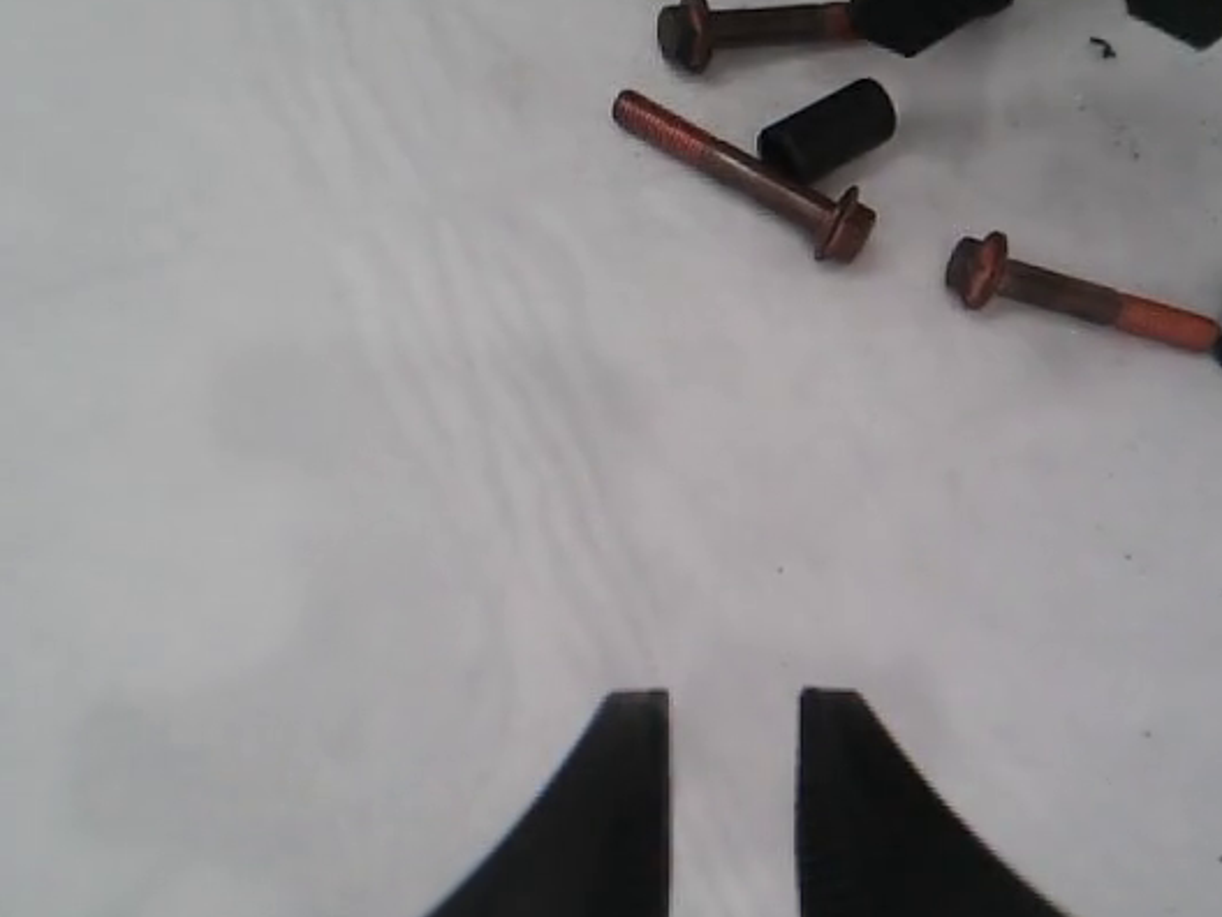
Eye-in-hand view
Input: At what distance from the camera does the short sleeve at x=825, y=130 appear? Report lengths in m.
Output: 0.289 metres, roughly.
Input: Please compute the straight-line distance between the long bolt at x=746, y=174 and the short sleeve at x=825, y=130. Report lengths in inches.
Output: Looks like 0.9 inches.
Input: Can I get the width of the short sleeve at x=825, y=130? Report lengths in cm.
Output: Something like 1.8 centimetres.
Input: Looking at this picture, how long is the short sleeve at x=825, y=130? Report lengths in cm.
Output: Estimated 3.7 centimetres.
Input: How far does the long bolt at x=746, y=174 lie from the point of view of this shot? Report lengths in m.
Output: Roughly 0.286 metres.
